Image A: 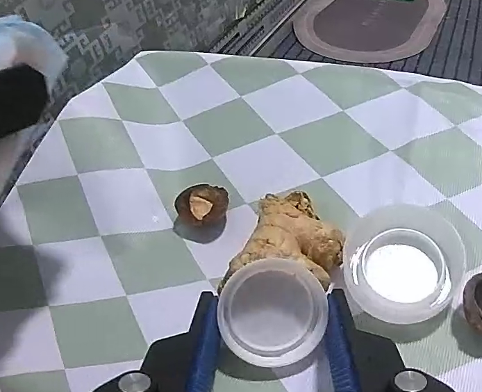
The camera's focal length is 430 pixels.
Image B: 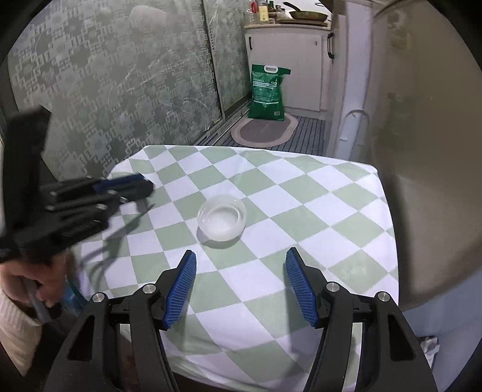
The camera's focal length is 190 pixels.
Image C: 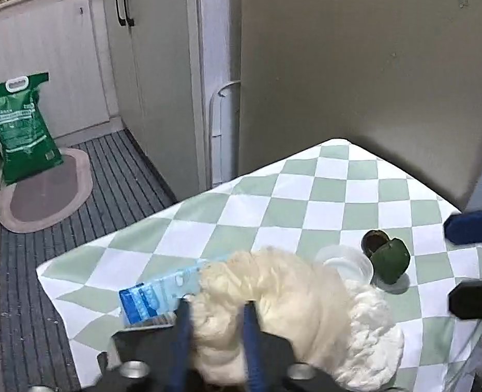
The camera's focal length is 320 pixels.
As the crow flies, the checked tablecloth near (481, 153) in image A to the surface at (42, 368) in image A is 18.1 cm.
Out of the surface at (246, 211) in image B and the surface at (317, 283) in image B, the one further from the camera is the surface at (246, 211) in image B.
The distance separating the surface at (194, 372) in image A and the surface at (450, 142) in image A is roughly 13.3 cm.
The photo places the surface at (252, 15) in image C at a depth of 43.6 cm.
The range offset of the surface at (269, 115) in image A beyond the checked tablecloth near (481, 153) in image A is 4.1 cm.
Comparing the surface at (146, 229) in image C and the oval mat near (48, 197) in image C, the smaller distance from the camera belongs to the surface at (146, 229) in image C.
